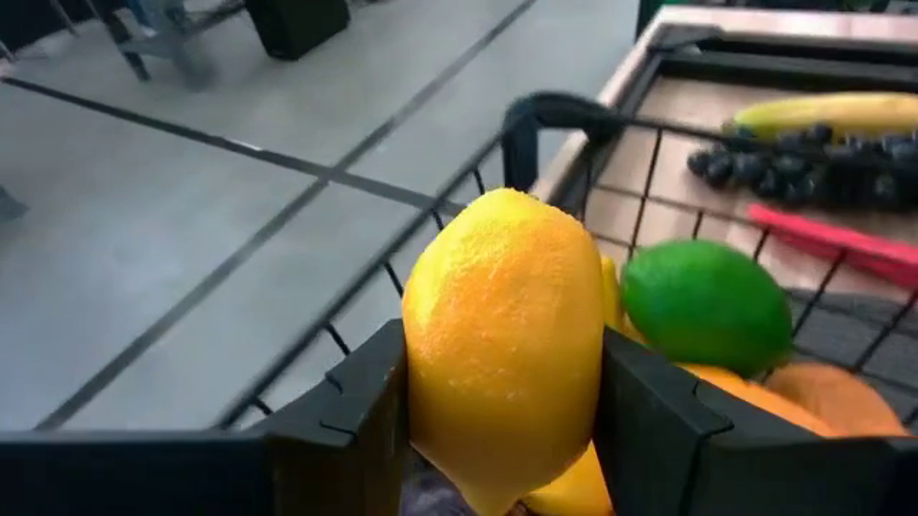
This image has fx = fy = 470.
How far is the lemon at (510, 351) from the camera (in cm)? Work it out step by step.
True size ≈ 3.7 cm
Opposite edges: (406, 351), (601, 351)
Size in the image = 601 - 406 = 195 px
Distance from the camera = focal length · true size / size in the image = 470 · 3.7 / 195 = 8.9 cm
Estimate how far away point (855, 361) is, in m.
0.232
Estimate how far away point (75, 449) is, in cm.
3.4
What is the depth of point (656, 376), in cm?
7.6
